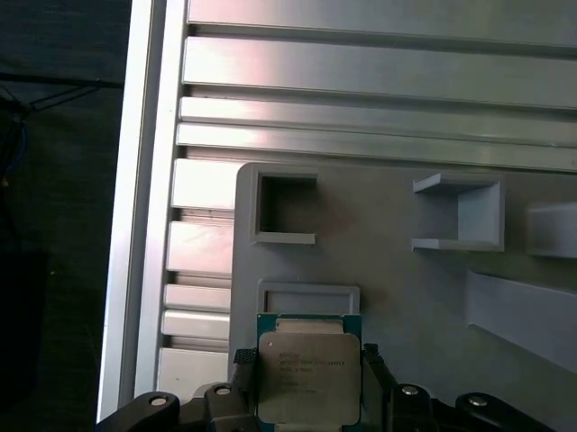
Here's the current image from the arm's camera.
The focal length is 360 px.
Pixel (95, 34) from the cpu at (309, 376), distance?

1339 millimetres.

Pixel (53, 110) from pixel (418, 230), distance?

1264 millimetres.

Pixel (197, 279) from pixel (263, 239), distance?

72 millimetres.

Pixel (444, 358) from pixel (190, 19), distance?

265 millimetres.

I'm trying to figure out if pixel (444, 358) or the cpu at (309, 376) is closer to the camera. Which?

The cpu at (309, 376).

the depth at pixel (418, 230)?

215 millimetres.

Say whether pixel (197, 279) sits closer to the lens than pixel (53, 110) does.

Yes.

